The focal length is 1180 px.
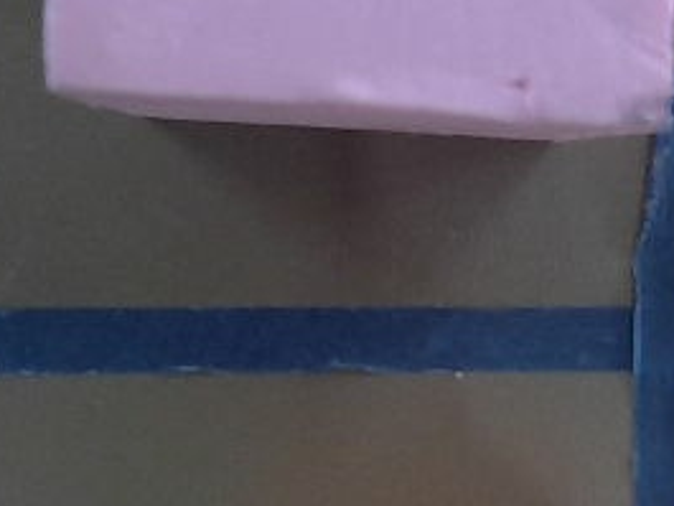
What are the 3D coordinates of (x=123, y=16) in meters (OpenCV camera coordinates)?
(-0.021, -0.023, 0.114)

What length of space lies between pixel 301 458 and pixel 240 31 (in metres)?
0.081

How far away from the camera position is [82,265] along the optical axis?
175mm

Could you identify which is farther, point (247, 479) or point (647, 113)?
point (247, 479)

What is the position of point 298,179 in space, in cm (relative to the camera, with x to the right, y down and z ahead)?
(-0.6, -1.1, 17.4)

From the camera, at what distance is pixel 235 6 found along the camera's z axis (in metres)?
0.114

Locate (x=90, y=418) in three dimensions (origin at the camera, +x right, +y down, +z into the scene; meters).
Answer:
(-0.036, 0.024, 0.176)

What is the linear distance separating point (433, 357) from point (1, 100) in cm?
7.4

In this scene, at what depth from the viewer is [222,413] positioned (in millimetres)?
176

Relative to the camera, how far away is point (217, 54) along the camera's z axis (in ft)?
0.377

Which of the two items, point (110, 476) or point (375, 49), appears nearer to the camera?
point (375, 49)

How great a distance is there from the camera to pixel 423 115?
0.390 ft

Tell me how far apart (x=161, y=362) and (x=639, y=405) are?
71mm

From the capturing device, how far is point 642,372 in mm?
177

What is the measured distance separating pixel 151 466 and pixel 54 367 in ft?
0.067

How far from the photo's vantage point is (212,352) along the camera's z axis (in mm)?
175

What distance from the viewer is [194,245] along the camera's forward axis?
17.5cm

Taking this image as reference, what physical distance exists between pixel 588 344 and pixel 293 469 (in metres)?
0.047

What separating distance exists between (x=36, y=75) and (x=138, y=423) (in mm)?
53

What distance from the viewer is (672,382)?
0.177 metres
